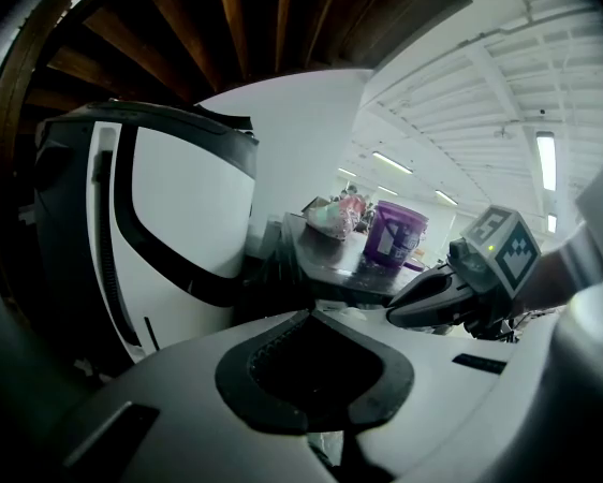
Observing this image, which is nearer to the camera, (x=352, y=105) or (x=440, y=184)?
(x=352, y=105)

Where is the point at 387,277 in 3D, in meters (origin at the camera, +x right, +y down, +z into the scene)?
(0.196, 0.084, 0.340)

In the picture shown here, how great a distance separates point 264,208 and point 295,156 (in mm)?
600

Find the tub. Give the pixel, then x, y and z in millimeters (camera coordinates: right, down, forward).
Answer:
[395, 236], at (253, -11, 399)

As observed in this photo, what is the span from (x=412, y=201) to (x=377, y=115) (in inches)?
161.66

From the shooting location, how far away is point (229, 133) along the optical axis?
30.1 cm

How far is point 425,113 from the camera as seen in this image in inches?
59.40

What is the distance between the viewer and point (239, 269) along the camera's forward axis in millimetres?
477

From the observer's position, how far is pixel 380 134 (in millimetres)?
2632

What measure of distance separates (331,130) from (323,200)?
2.712ft

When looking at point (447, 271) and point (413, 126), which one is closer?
point (447, 271)

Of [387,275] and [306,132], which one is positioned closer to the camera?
[387,275]

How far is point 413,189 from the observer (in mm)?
4224

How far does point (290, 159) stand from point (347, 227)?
3.911 ft

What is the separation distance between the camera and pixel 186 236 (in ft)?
1.008

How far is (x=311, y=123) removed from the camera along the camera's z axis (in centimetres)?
132.8

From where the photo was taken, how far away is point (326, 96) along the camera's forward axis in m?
1.227

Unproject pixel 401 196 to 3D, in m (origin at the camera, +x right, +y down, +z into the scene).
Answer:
(3.389, -1.477, 4.799)
